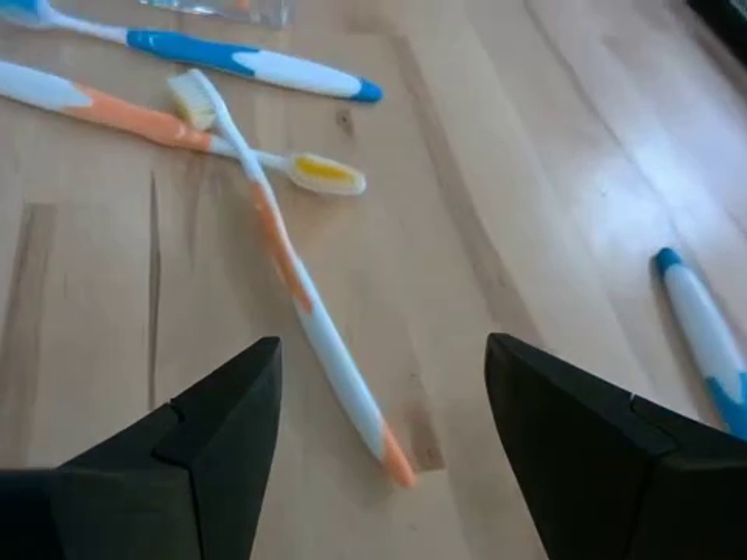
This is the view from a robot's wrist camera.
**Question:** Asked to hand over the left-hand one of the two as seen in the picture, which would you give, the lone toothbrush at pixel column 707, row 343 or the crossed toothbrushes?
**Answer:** the crossed toothbrushes

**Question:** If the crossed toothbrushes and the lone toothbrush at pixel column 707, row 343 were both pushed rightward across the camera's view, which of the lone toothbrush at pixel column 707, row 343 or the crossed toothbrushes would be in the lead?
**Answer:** the lone toothbrush

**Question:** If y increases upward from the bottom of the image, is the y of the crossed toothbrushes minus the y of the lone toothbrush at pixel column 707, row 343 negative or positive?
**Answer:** positive

